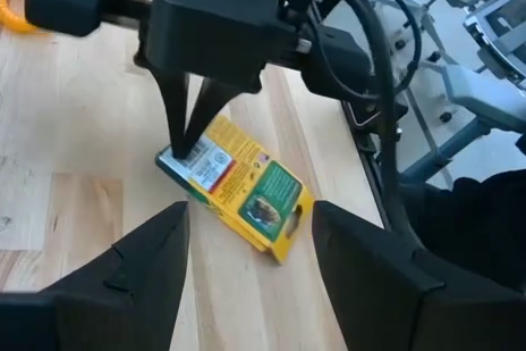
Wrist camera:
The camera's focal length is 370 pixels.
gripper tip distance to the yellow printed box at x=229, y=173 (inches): 6.3
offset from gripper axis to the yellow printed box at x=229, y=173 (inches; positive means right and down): -0.2, 2.1
